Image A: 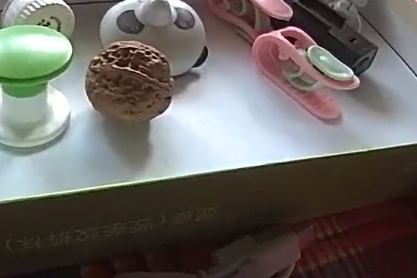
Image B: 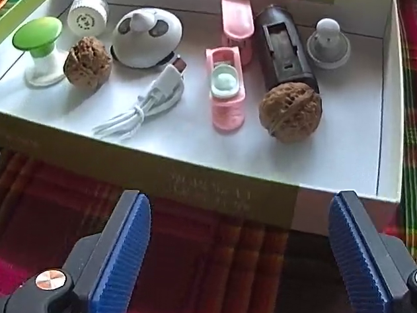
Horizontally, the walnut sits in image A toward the left.
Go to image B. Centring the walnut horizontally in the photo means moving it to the left.
